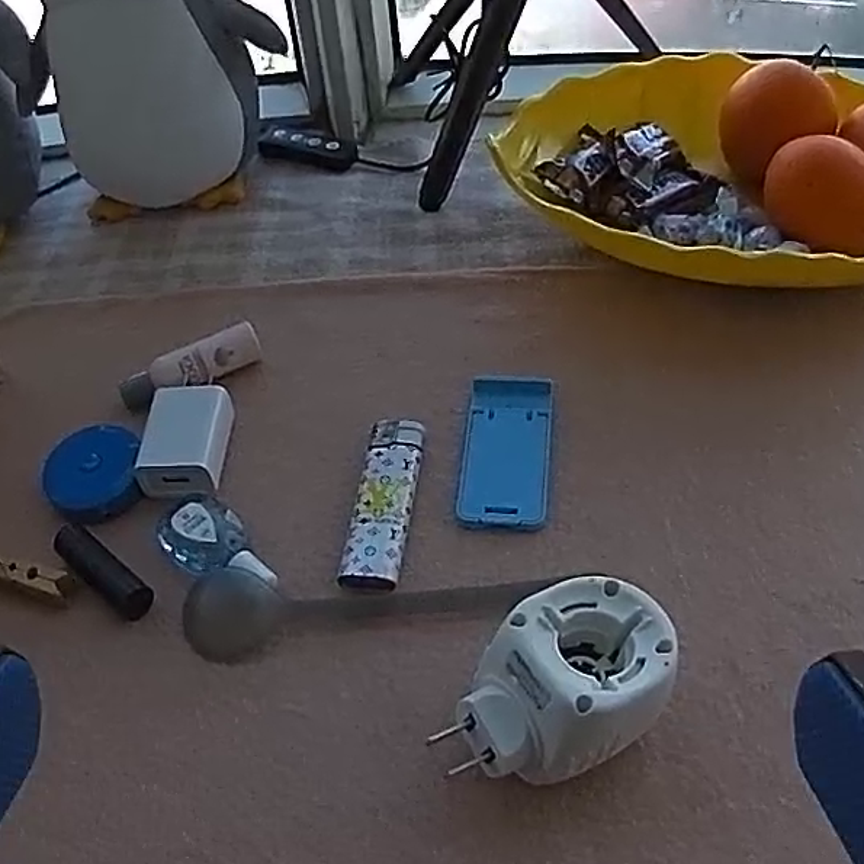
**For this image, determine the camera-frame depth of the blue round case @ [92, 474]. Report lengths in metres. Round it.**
0.38 metres

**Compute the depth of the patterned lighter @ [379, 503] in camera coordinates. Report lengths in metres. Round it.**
0.36 metres

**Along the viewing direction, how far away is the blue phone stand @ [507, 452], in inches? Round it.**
15 inches

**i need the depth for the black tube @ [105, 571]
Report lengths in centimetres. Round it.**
34 centimetres

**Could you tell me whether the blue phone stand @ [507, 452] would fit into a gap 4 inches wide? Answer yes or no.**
yes

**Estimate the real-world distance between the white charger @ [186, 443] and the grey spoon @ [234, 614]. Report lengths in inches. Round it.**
3 inches

